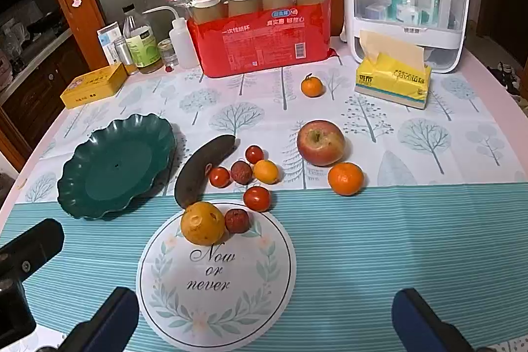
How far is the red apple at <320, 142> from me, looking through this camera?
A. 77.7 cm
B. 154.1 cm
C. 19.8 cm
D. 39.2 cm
D
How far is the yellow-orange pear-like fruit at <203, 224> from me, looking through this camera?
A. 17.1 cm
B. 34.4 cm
B
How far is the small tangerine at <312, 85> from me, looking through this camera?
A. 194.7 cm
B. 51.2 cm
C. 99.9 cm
B
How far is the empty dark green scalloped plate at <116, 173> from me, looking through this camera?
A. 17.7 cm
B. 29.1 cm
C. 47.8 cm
C
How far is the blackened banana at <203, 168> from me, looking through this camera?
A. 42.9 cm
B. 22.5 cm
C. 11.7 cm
A
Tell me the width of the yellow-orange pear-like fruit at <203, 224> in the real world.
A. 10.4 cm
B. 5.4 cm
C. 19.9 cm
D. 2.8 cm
B
